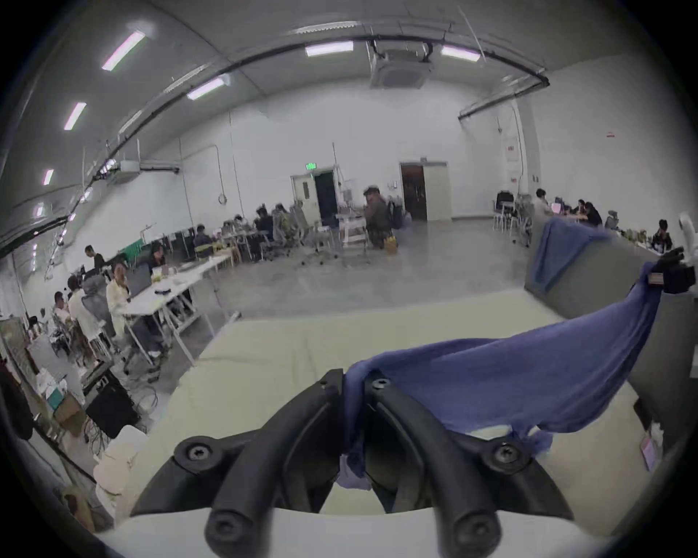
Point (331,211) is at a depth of 21.4 feet.
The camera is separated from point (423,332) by 3.0 feet.
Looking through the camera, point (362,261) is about 11.9 feet away.
